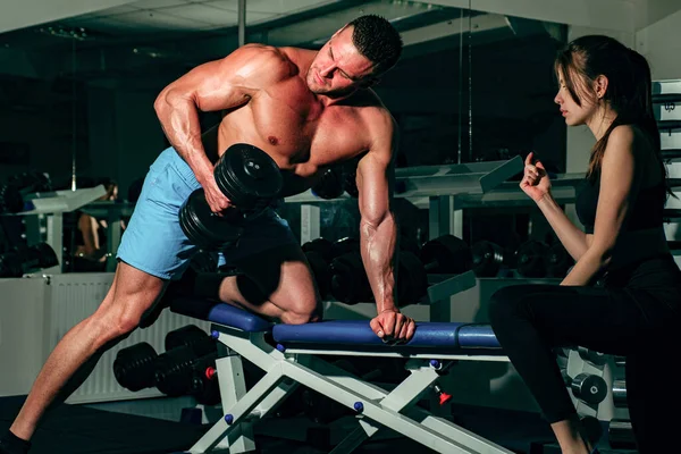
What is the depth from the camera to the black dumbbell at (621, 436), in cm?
283.4
